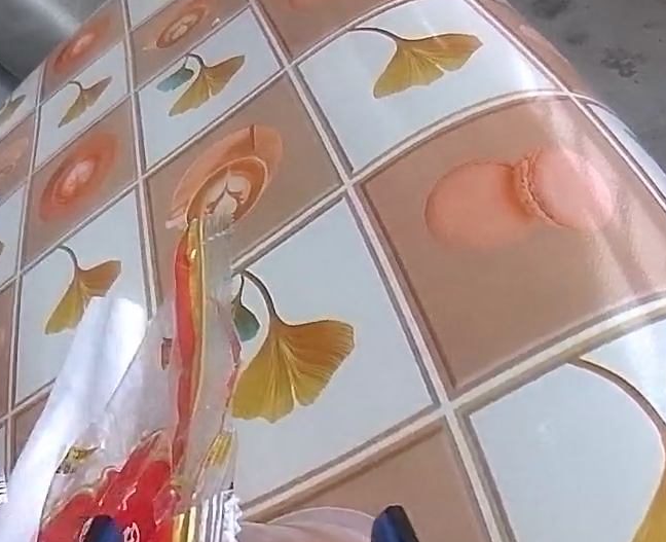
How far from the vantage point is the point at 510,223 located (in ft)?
0.593

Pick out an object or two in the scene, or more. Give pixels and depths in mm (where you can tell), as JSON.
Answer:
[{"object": "tabletop", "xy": [638, 272], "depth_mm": 156}, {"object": "crumpled red-and-gold clear snack wrapper", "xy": [186, 436]}, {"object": "white paper tissue", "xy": [63, 436]}]

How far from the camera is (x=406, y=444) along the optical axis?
159 millimetres

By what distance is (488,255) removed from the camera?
0.583 feet

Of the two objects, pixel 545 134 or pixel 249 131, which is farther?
pixel 249 131

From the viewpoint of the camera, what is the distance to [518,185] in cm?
18.6

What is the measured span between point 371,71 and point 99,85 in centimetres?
23.0

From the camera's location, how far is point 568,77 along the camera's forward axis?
0.225m

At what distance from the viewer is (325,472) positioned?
0.165 metres

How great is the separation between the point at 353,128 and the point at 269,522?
0.144 meters

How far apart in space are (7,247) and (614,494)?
0.336 metres

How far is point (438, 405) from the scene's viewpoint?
161 millimetres

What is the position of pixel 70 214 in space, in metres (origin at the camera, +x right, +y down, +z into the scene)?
(-0.137, -0.033, 0.315)

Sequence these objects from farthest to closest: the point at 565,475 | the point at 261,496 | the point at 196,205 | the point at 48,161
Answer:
the point at 48,161 → the point at 196,205 → the point at 261,496 → the point at 565,475

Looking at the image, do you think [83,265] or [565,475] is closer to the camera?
[565,475]

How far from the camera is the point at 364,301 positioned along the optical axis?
0.190 meters

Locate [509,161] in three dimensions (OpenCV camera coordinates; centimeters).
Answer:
(5.6, -3.5, 19.3)

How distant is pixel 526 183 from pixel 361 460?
0.095m
